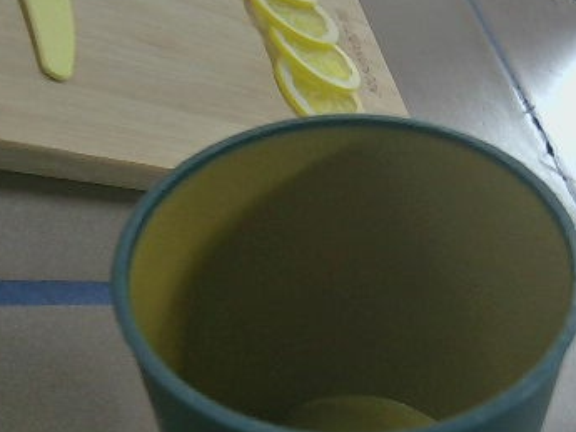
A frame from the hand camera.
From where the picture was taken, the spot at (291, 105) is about 0.41 metres away.
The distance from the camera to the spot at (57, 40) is 0.33 metres.
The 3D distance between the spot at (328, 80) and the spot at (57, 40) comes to 0.15 metres.
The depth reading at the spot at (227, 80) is 0.39 metres.
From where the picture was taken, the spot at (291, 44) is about 0.43 metres away.
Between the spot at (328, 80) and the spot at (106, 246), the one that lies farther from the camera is the spot at (328, 80).
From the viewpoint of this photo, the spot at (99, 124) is 0.32 metres away.
